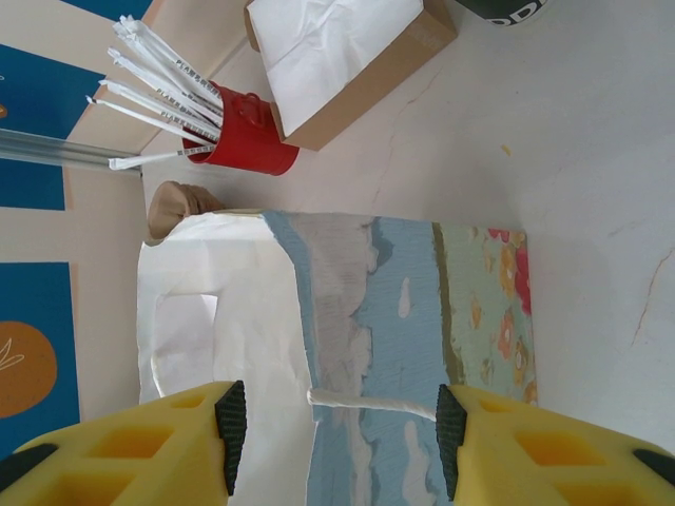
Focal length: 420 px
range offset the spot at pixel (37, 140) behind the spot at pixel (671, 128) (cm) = 53.7
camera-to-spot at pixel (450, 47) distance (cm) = 38.9
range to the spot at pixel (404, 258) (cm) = 21.5
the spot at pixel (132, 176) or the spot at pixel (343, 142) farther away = spot at pixel (132, 176)
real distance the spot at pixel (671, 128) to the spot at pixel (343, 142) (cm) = 30.4
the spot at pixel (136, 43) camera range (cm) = 42.8
